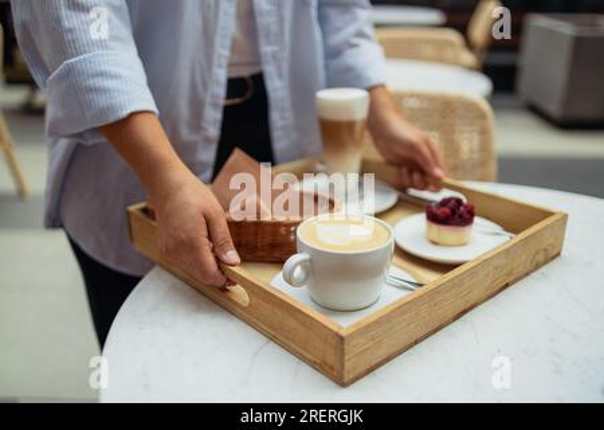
Compute the real length of the wooden tray at pixel <395, 316>.
A. 94 mm
B. 270 mm
C. 457 mm
D. 159 mm
-> C.
Width across the white ceramic cup at pixel <340, 272>, please.
A. 104 mm
B. 164 mm
-> A.
Which lies at a shorter distance from the camera: the tall latte glass at pixel <342, 128> or the white ceramic cup at pixel <340, 272>?
A. the tall latte glass
B. the white ceramic cup
-> B.
I'm trying to figure out if the wicker bread basket at pixel <262, 227> or the wooden tray at pixel <395, 316> is closer to the camera. Which?
A. the wicker bread basket
B. the wooden tray
-> B.
